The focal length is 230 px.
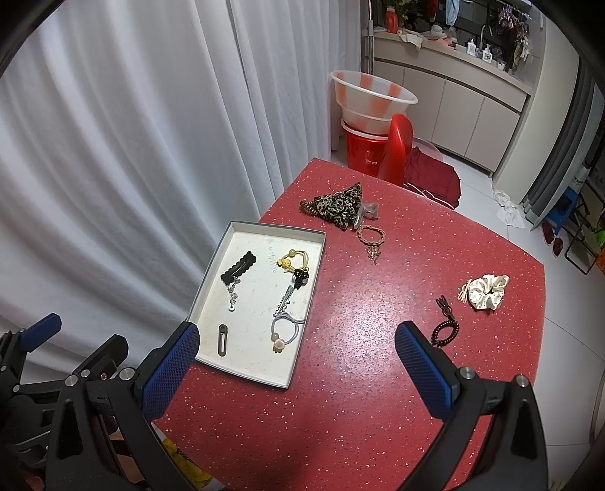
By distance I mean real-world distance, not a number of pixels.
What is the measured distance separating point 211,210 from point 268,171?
10.19 inches

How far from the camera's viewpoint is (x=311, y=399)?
32.7 cm

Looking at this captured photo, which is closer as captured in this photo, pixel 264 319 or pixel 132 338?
pixel 264 319

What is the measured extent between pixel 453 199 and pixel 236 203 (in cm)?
87.4

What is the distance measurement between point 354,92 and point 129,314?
1.23 m

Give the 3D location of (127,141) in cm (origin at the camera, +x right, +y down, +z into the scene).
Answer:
(-35.1, -24.2, 34.4)

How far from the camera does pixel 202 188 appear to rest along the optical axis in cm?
57.5

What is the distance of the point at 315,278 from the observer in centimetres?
41.4

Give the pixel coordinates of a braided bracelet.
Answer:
(371, 235)

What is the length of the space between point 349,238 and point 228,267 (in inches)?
10.16

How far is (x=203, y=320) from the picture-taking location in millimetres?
413

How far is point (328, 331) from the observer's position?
0.38 meters

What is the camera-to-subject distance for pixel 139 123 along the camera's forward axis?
0.32 meters

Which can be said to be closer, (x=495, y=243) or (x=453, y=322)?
(x=453, y=322)

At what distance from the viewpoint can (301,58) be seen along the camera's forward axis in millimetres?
621

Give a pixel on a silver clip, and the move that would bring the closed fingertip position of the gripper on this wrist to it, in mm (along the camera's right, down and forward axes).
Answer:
[284, 301], offset (-21, 41, 279)

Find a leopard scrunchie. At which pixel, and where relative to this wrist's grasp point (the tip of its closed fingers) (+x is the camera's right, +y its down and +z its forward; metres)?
(338, 204), offset (0.090, -0.150, 0.352)

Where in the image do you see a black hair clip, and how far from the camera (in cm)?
(238, 268), 45.4 cm

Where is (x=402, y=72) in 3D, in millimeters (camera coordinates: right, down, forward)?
(711, -1239, 1056)

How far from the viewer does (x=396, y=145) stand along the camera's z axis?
0.74 metres

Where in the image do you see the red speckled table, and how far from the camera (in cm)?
(378, 378), 33.1 cm

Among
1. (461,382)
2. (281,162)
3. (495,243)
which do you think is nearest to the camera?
(461,382)

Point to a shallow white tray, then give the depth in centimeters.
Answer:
(212, 264), 44.3 centimeters
